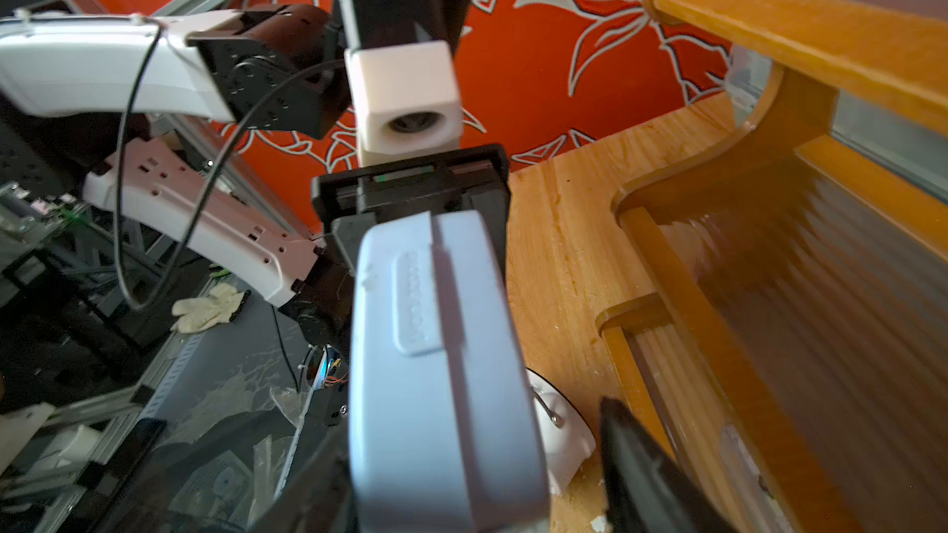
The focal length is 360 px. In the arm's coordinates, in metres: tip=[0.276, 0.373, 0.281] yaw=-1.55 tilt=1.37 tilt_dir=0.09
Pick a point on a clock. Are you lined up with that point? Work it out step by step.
Clock: at (445, 377)
Where the gripper would land if lowered vertically: (489, 422)
Gap right in the picture ≈ -0.002 m
Gap up in the picture ≈ 0.000 m
Picture right, in the arm's axes = (cos(yaw), sin(yaw)) = (cos(-1.55), sin(-1.55)) = (0.021, -1.000)
Picture up, in the arm's axes = (-sin(yaw), cos(yaw)) = (1.000, 0.021)
Move = gap right × picture right + gap up × picture up = -0.002 × (0.021, -1.000) + 0.000 × (1.000, 0.021) = (0.000, 0.002) m
Goal = tip + move = (0.276, 0.373) + (0.000, 0.002) = (0.276, 0.375) m
Distance to move = √(0.000² + 0.002²) = 0.002 m
Lined up (within 0.02 m)? 0.002 < 0.02, so yes
